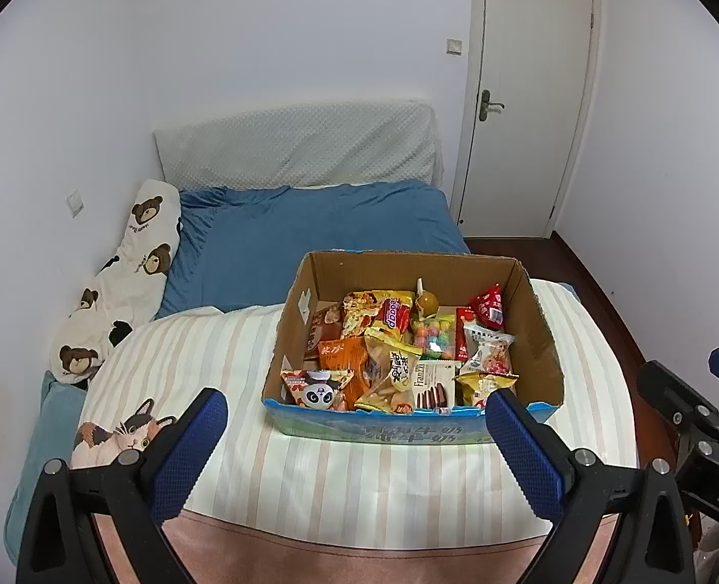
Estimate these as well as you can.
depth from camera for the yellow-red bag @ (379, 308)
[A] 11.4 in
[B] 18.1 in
B
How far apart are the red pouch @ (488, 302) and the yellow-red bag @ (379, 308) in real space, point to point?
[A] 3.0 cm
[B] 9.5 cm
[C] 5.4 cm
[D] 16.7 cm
D
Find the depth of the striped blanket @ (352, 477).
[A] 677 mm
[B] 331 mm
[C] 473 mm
B
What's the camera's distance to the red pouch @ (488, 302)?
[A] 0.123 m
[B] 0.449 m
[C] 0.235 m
B
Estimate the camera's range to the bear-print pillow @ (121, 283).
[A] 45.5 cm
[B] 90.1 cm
B
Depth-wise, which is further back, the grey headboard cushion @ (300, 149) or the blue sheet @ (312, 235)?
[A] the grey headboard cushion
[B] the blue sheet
A
